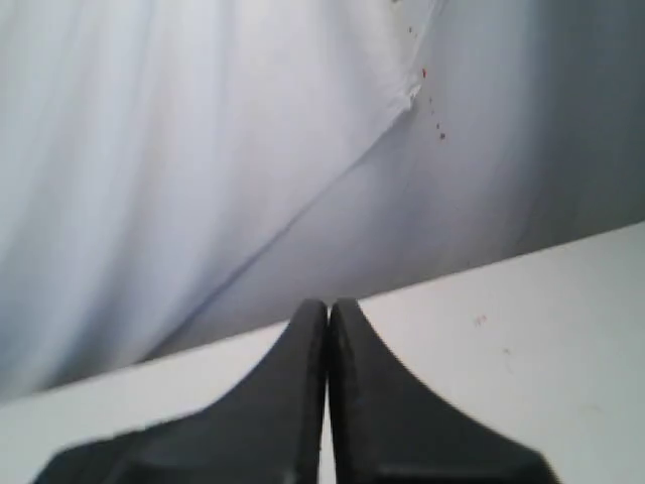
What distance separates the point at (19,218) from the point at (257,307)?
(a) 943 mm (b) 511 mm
b
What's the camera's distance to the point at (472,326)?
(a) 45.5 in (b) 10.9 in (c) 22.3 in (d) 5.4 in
c
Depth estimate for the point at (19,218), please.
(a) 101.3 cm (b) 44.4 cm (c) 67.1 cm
a
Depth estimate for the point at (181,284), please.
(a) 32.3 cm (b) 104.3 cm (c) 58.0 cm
b
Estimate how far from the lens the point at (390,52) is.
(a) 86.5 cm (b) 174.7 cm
a
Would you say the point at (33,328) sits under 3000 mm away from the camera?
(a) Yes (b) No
a
